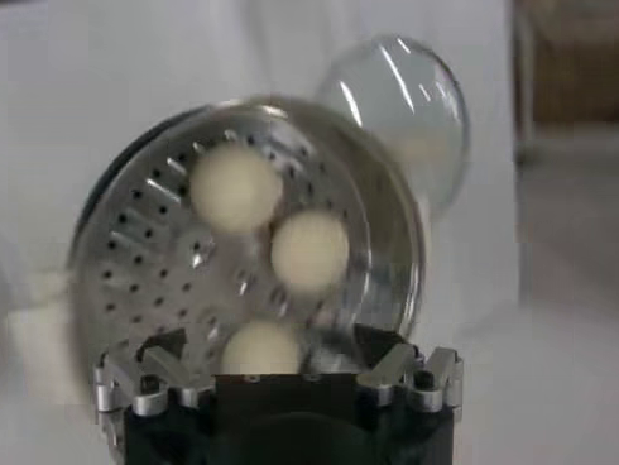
width of the small cream-white round bun at pixel (x=238, y=185)? Tell me briefly. Just about 2.9 inches.
Find the depth of the small cream-white round bun at pixel (x=238, y=185). Tell me briefly. The camera is 12.6 inches from the small cream-white round bun at pixel (x=238, y=185).
